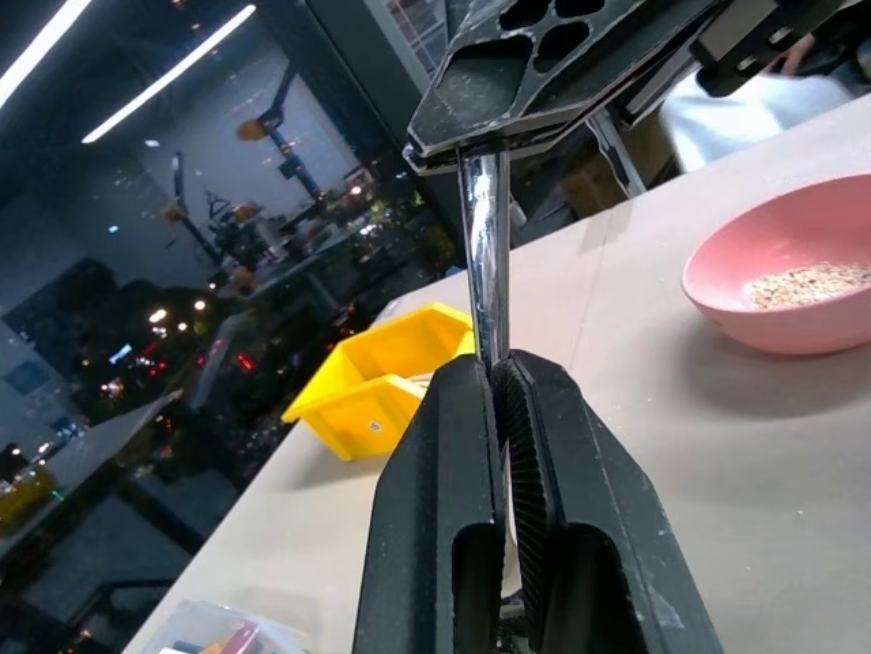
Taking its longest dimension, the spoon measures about four centimetres.
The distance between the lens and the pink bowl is thirty-three centimetres.
